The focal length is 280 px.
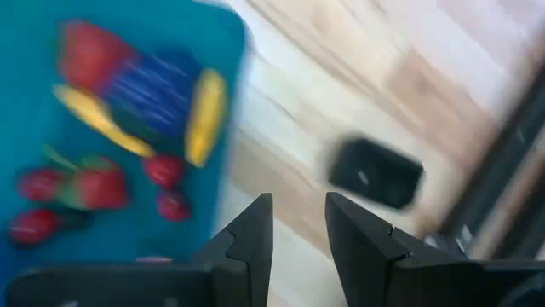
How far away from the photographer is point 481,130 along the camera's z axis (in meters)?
0.23

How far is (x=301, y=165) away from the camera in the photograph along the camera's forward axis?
0.687 feet

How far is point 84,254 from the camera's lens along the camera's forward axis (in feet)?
0.59

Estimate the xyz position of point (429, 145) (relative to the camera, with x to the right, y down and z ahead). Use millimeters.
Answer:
(129, -8, 227)

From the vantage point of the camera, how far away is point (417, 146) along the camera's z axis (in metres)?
0.23

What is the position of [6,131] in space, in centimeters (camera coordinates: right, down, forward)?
(-16.9, -1.5, 17.3)

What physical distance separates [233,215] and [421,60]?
0.20m

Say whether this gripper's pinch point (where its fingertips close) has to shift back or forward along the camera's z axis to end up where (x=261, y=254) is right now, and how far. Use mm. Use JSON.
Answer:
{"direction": "back", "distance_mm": 38}

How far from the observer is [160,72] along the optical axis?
0.501ft

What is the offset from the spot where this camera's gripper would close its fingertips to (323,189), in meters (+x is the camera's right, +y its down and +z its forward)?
(0.028, 0.008, 0.103)

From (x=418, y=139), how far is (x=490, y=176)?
6.4 cm

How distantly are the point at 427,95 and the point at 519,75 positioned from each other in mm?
93

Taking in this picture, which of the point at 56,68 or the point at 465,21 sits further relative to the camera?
the point at 465,21

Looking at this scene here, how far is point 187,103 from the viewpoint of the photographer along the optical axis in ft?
0.51

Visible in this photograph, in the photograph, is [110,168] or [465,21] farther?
[465,21]

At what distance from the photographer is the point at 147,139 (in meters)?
0.16

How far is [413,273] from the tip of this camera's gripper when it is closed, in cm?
6.1

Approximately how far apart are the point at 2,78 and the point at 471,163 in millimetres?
349

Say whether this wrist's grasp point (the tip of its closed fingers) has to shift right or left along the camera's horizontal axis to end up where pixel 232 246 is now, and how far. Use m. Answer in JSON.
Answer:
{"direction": "left", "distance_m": 0.020}

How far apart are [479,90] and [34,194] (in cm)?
34.3

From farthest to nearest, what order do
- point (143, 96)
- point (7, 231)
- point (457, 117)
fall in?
point (457, 117) → point (7, 231) → point (143, 96)

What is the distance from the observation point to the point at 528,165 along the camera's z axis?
232 millimetres

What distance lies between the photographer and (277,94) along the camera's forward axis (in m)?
0.21

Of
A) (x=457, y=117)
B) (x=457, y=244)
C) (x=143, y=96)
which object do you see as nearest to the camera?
(x=143, y=96)

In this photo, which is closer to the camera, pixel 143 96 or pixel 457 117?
pixel 143 96

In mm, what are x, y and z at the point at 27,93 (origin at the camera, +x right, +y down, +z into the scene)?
(-158, -40, 176)

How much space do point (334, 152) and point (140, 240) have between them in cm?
15.3
